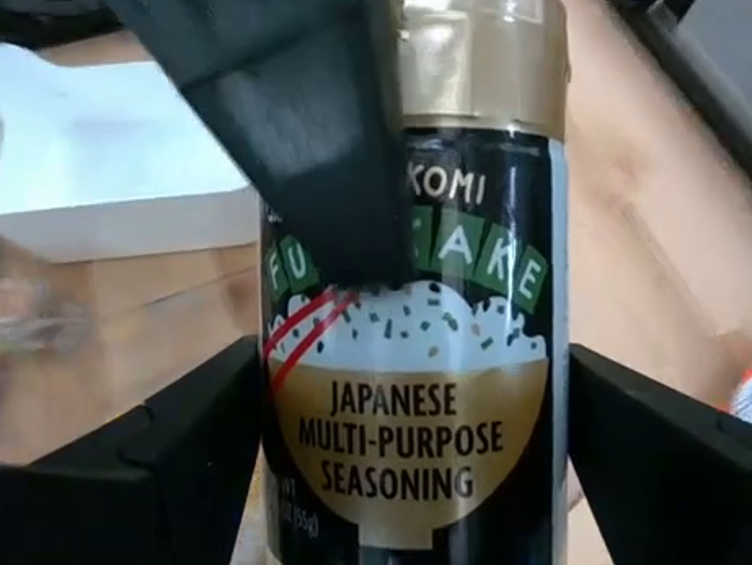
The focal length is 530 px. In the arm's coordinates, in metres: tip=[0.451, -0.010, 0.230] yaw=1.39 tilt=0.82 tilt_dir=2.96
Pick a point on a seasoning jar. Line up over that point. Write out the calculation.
Seasoning jar: at (411, 384)
Going straight down, the gripper lands at: (416, 364)
Gap right in the picture ≈ -0.004 m
Gap up in the picture ≈ -0.012 m
Picture right, in the arm's axes = (cos(yaw), sin(yaw)) = (cos(1.39), sin(1.39)) = (0.180, 0.984)
Picture up, in the arm's axes = (-sin(yaw), cos(yaw)) = (-0.984, 0.180)
Move = gap right * picture right + gap up * picture up = -0.004 * (0.180, 0.984) + (-0.012) * (-0.984, 0.180) = (0.011, -0.006) m
Goal = tip + move = (0.451, -0.010) + (0.011, -0.006) = (0.462, -0.016) m
Distance to move = sqrt(0.011^2 + (-0.006)^2) = 0.013 m
Lined up before the move (within 0.02 m)? 0.013 < 0.02, so yes
